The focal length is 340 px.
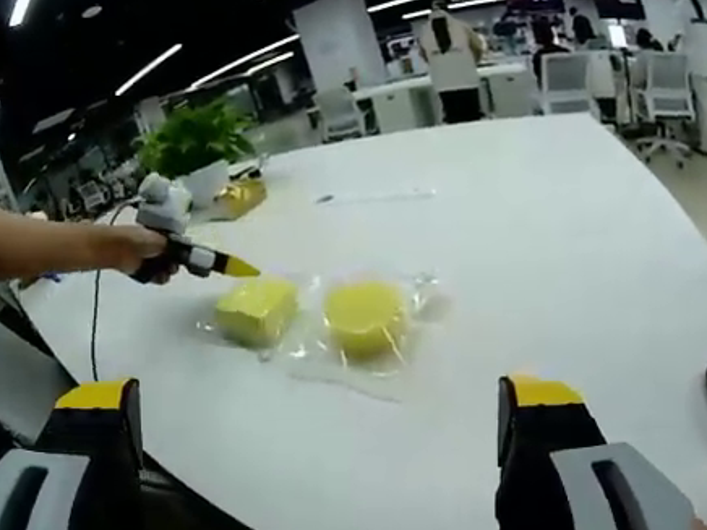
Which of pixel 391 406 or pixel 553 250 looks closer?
pixel 391 406

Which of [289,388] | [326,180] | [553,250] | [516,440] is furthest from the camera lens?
[326,180]

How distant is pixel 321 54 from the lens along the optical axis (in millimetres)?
4882

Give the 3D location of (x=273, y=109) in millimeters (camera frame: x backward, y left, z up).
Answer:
(-5312, 1340, 2655)

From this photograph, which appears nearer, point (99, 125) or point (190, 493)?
point (190, 493)

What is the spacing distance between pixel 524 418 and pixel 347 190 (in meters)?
0.722

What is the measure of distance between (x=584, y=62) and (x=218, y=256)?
2.792 meters

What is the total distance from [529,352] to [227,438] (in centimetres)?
28.2

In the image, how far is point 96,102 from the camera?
4056mm

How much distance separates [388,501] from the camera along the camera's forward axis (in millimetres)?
198

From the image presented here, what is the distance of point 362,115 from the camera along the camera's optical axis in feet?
10.686

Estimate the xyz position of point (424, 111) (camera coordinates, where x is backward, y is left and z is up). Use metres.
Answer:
(-3.115, -0.731, 1.507)

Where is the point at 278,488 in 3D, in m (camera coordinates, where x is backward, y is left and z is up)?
(-0.223, 0.053, -0.178)

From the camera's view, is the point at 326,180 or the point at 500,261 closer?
the point at 500,261

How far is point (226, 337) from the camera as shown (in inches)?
16.12

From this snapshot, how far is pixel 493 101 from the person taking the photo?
2.623 meters

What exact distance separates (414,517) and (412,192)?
0.565 m

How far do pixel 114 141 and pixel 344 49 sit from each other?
418.8 cm

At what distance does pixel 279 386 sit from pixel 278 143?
18.310 ft

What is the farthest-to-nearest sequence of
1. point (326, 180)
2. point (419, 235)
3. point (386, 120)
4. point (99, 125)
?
1. point (99, 125)
2. point (386, 120)
3. point (326, 180)
4. point (419, 235)

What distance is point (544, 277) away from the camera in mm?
345

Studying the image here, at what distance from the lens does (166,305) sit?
0.520 m

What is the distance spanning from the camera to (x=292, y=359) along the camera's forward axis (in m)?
0.353
